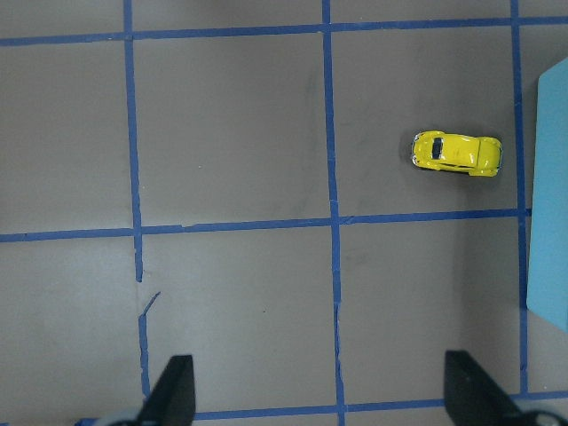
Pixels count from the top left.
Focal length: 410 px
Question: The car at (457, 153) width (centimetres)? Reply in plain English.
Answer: The span of the car at (457, 153) from edge to edge is 4.3cm.

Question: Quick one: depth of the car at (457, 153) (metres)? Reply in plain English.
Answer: The car at (457, 153) is at a depth of 0.479m.

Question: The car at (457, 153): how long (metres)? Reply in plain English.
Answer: The span of the car at (457, 153) along its longest direction is 0.103m.

